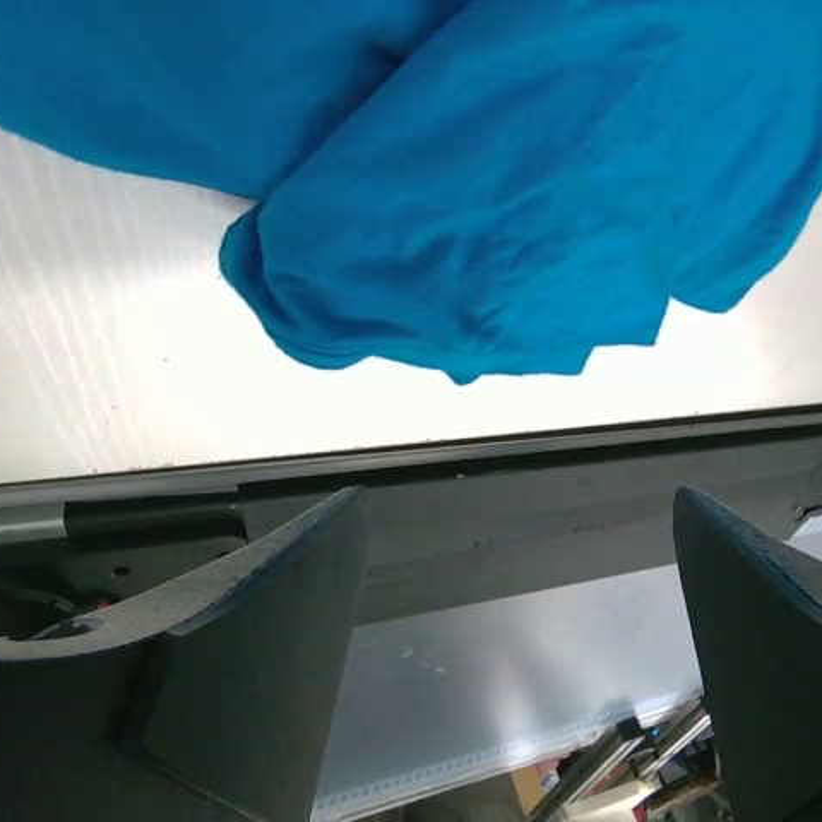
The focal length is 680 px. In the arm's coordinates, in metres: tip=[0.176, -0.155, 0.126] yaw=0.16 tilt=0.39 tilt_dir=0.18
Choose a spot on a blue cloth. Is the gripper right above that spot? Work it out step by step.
Blue cloth: at (490, 180)
Where the gripper would land: (383, 261)
Error right in the picture ~ 0.038 m
Error up in the picture ~ 0.017 m
Picture right, in the arm's axes = (cos(yaw), sin(yaw)) = (cos(0.16), sin(0.16)) = (0.987, 0.159)
Picture up, in the arm's axes = (-sin(yaw), cos(yaw)) = (-0.159, 0.987)
Move = error right * picture right + error up * picture up = 0.038 * (0.987, 0.159) + 0.017 * (-0.159, 0.987) = (0.035, 0.023) m
New position = tip + move = (0.176, -0.155) + (0.035, 0.023) = (0.211, -0.132) m
Length of the move = sqrt(0.035**2 + 0.023**2) = 0.042 m
Lined up (within 0.02 m)? 0.042 >= 0.02, so no
